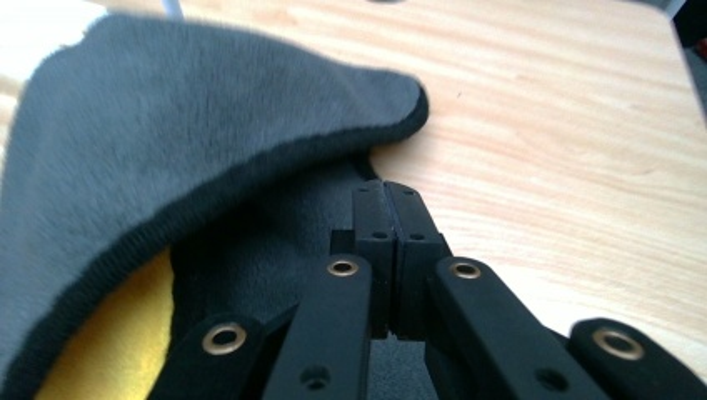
please estimate depth for the dark grey cloth @ (192, 142)
[centimeters] Answer in JSON. Answer: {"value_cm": 10.8}
the depth at the surface at (439, 327) in centimeters? Answer in JSON. Answer: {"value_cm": 7.2}
Depth to the surface at (249, 269), please. [centimeters] Answer in JSON. Answer: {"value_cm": 13.9}
Please tell me the depth of the surface at (259, 142) as seen from the camera. [centimeters] Answer in JSON. Answer: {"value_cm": 11.9}
Estimate the distance between the camera and the surface at (325, 200). [centimeters] Answer in JSON. Answer: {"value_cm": 15.3}
